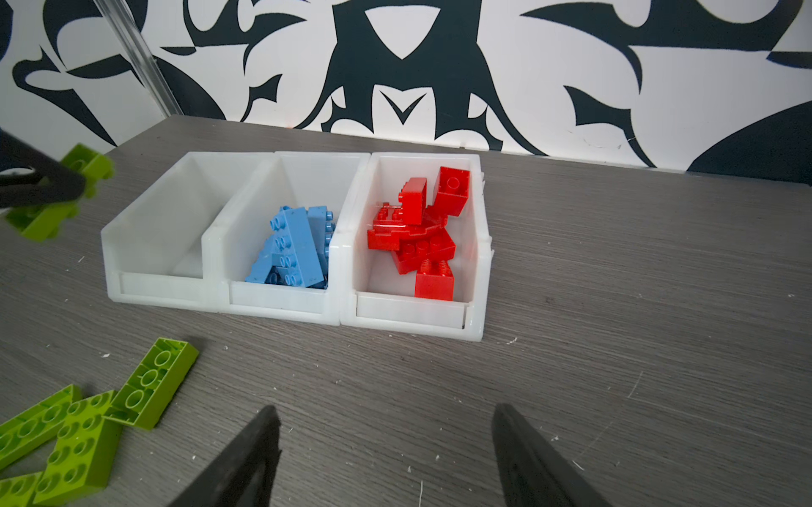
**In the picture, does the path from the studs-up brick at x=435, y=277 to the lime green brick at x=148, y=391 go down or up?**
down

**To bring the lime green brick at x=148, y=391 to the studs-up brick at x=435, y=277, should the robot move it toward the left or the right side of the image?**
right

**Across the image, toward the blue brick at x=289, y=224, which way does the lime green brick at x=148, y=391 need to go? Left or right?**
right

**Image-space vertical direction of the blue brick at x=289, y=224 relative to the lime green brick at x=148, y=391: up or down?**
up

